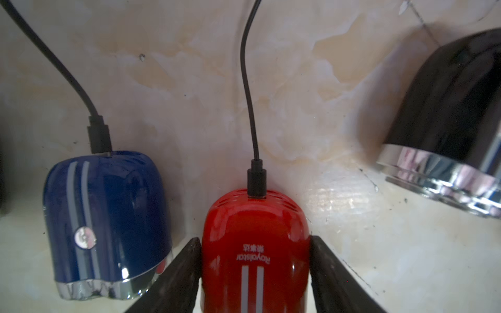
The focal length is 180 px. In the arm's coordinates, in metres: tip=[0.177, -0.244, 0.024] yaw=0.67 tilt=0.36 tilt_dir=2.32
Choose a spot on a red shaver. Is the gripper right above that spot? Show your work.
Red shaver: at (255, 238)
Spot straight below the gripper: (252, 250)
Gap right in the image ~ 0.002 m
Gap up in the image ~ 0.017 m
Image right, in the arm's axes = (cos(yaw), sin(yaw)) = (cos(0.67), sin(0.67)) = (0.784, 0.621)
Image up, in the arm's axes = (-sin(yaw), cos(yaw)) = (-0.621, 0.784)
Move = gap right * image right + gap up * image up = 0.002 * (0.784, 0.621) + 0.017 * (-0.621, 0.784) = (-0.009, 0.015) m
Target = tip + move = (0.177, -0.244) + (-0.009, 0.015) = (0.168, -0.229) m
Length of the move = sqrt((-0.009)**2 + 0.015**2) = 0.017 m
Lined up (within 0.02 m)? 0.017 < 0.02, so yes
